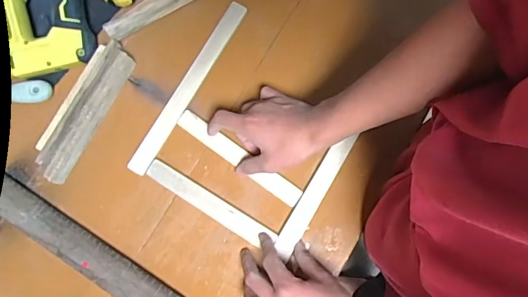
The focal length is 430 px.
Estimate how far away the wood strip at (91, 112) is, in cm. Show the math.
Opposite edges: (122, 48), (43, 174)
Physical size: about 21.2 cm
Size in pixels = sqrt((122 - 43)^2 + (174 - 48)^2) = 149 px
Depth = focal length * physical size / size in pixels = 430 * 21.2 / 149 = 61.2 cm
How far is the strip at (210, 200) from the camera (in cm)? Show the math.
Opposite edges: (152, 162), (273, 240)
Physical size: about 20.2 cm
Size in pixels = sqrt((273 - 152)^2 + (240 - 162)^2) = 144 px
Depth = focal length * physical size / size in pixels = 430 * 20.2 / 144 = 60.3 cm
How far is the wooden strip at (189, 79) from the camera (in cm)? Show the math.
Opposite edges: (240, 5), (133, 172)
Physical size: about 29.3 cm
Size in pixels = sqrt((240 - 133)^2 + (172 - 5)^2) = 198 px
Depth = focal length * physical size / size in pixels = 430 * 29.3 / 198 = 63.6 cm
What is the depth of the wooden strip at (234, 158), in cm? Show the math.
Opposite edges: (180, 116), (298, 200)
Physical size: about 20.5 cm
Size in pixels = sqrt((298 - 180)^2 + (200 - 116)^2) = 145 px
Depth = focal length * physical size / size in pixels = 430 * 20.5 / 145 = 60.8 cm
